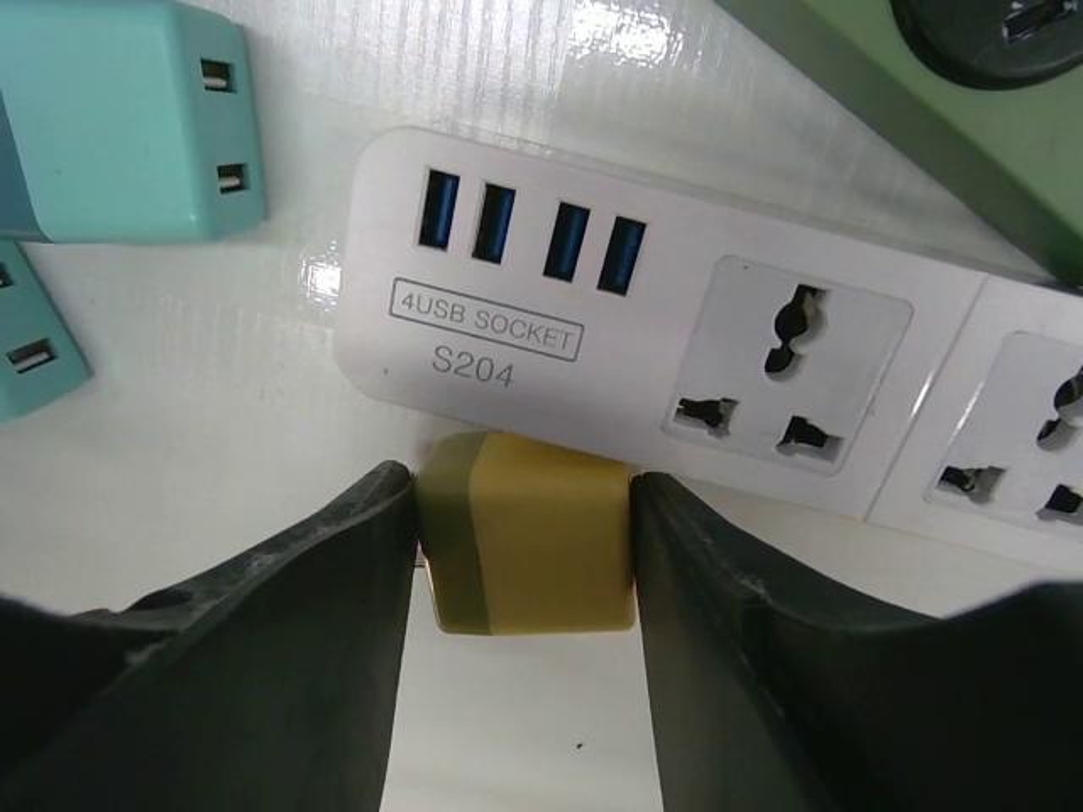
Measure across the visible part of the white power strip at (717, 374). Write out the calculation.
Physical span ≈ 4.8 cm
Endpoints: (693, 476), (757, 214)
Apparent span = √((757 - 693)² + (476 - 214)²) = 270 px
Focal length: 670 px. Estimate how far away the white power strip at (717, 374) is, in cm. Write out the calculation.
Depth = focal length · physical span / apparent span = 670 · 4.8 / 270 = 11.9 cm
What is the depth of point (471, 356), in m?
0.118
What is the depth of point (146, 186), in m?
0.117
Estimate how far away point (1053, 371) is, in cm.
11.0
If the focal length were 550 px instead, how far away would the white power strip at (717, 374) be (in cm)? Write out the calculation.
Depth = focal length · physical span / apparent span = 550 · 4.8 / 270 = 9.8 cm
